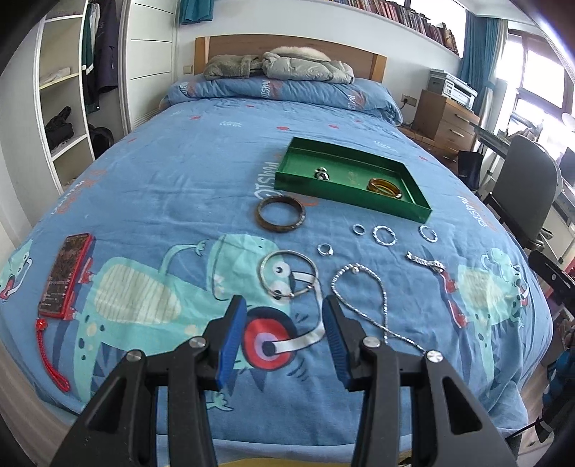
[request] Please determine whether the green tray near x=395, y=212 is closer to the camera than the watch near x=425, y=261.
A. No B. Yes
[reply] A
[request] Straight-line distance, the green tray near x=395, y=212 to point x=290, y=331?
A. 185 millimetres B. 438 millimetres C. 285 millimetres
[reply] C
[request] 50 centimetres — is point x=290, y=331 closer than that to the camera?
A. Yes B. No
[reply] A
